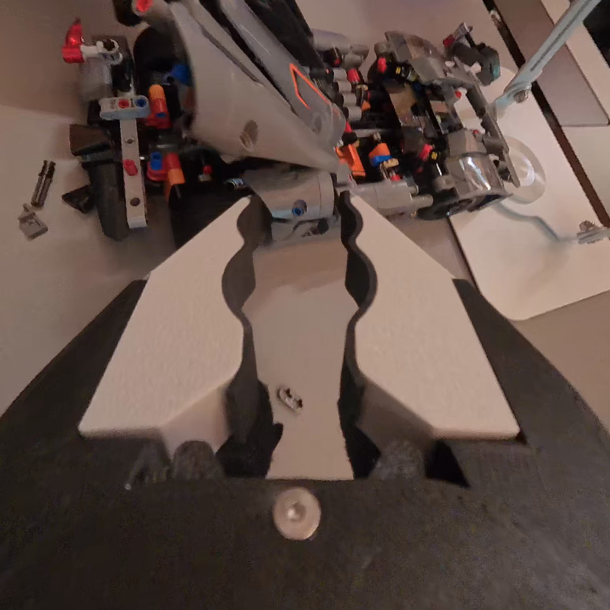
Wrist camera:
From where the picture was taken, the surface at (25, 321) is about 177 mm away.
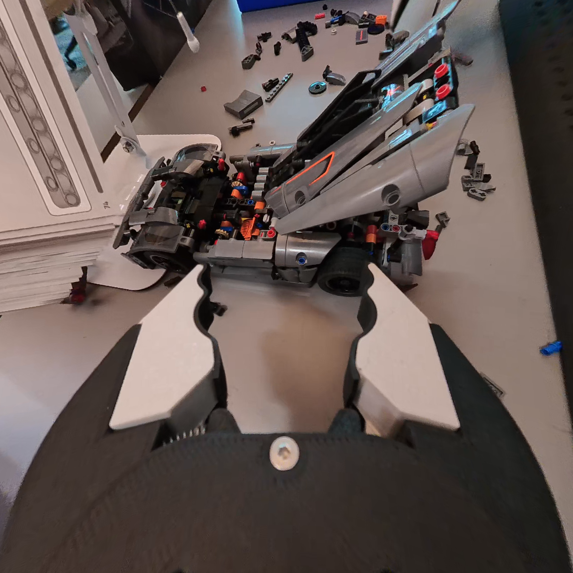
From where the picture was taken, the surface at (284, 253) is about 174 mm away.
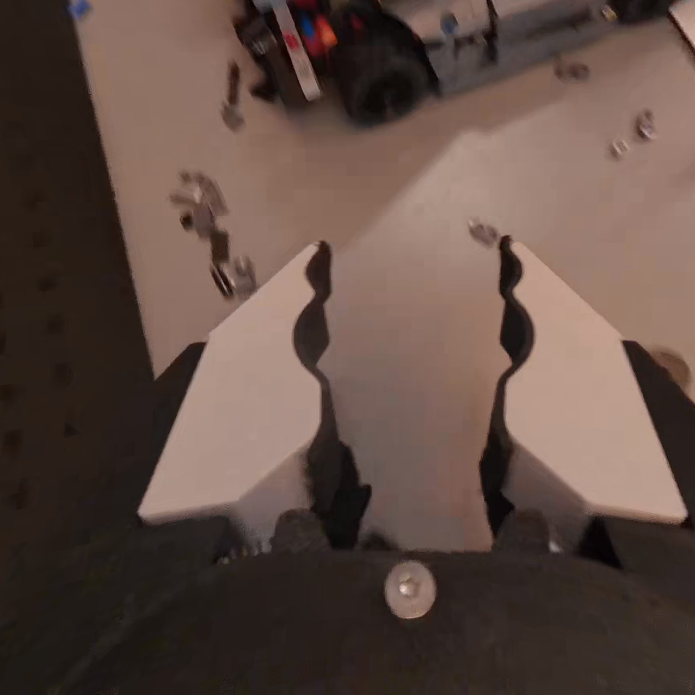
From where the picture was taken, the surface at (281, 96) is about 214 mm away.
